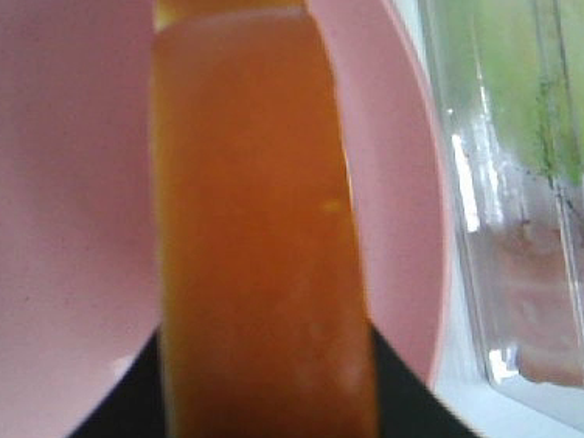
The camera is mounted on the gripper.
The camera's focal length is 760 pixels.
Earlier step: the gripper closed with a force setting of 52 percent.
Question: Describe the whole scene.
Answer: A blurry, glossy orange object fills the middle of the view, in front of a round pink plate. To the right is a clear plastic container with green and pinkish-brown contents. Both rest on a pale surface, and dark shapes show at the bottom edge.

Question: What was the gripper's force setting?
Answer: The gripper's force setting was 52 percent.

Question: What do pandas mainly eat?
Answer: Giant pandas mainly eat bamboo.

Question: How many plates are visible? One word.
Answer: One

Question: Please report how much more distance separates the camera from the surface at (466, 294) than from the surface at (194, 120).
Answer: 18.7 centimetres

Question: Estimate how far from the lens the surface at (45, 260) is.
Answer: 17.4 centimetres

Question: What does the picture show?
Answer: A close-up of a glossy orange object over a pink plate, with a clear plastic container beside it.

Question: Tell me how far into the scene the spot at (255, 281) sits, measured from the camera.
Answer: 7.0 centimetres

